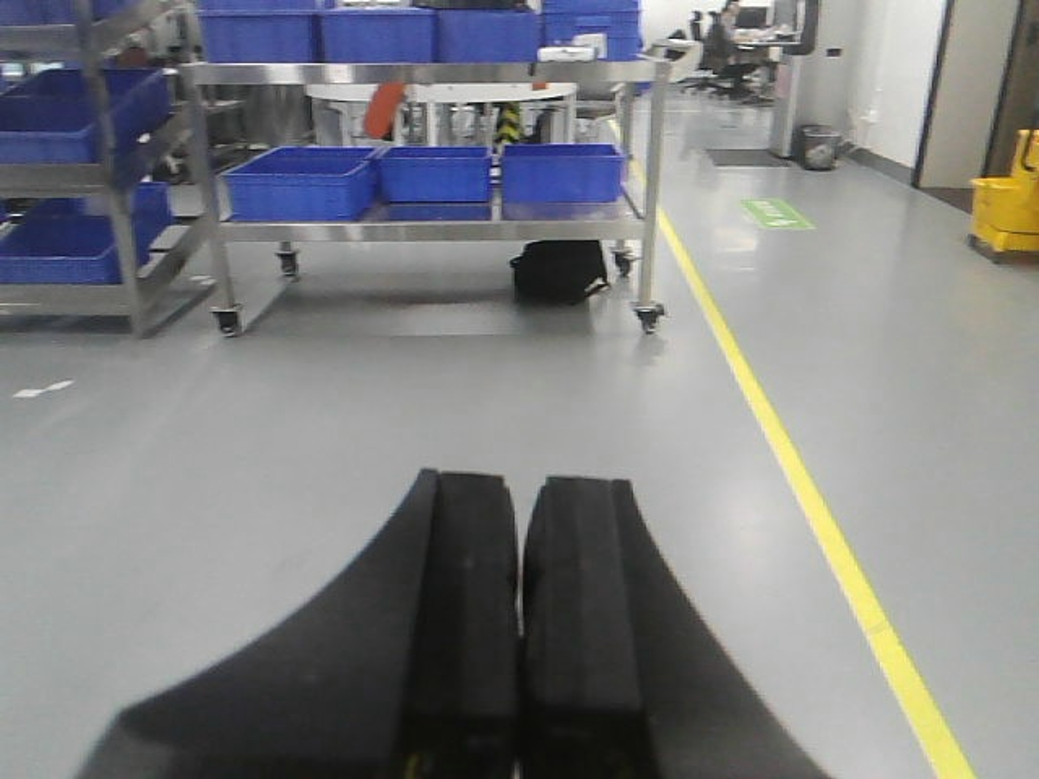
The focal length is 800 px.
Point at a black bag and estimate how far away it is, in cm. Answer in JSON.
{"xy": [556, 270], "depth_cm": 296.7}
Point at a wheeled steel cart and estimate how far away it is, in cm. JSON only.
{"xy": [424, 73], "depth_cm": 246.1}
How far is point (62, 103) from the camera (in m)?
2.725
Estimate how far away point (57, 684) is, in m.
1.317
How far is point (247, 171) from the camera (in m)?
2.868
